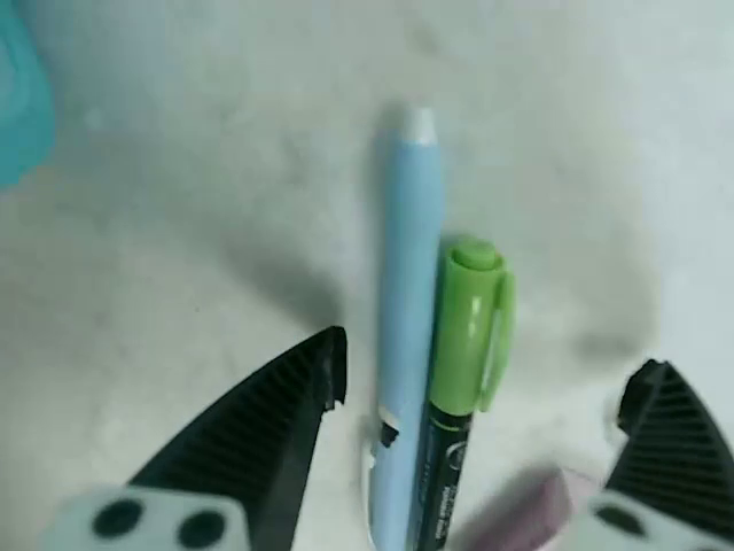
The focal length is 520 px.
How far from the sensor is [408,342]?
129mm

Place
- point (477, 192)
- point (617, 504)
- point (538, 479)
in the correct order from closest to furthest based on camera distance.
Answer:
point (617, 504)
point (477, 192)
point (538, 479)

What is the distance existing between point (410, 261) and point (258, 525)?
0.202 feet

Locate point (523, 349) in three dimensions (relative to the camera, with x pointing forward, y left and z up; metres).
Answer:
(0.136, -0.038, -0.019)

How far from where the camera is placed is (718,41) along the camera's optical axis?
0.313 feet

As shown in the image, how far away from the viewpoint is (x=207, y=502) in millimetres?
75

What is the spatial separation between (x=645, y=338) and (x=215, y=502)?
4.25 inches

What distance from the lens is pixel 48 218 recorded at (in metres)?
0.127

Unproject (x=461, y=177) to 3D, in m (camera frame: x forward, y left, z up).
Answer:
(0.113, -0.018, 0.022)

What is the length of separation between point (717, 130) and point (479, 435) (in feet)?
0.326

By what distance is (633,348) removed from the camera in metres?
0.133

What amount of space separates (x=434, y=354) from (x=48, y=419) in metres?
0.126

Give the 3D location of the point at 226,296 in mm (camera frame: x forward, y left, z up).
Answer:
(135, 40, -5)

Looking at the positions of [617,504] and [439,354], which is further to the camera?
[439,354]

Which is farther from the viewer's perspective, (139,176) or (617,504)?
(139,176)

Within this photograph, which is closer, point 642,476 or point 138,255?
point 642,476

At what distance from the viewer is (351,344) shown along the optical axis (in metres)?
0.141

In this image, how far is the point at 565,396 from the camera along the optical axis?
5.63 inches

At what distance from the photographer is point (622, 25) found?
3.71 inches

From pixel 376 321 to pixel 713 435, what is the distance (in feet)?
0.250

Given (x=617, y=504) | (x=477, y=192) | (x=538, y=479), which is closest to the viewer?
(x=617, y=504)

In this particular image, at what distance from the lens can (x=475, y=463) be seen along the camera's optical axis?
0.527 ft

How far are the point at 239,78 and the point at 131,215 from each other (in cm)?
4.4
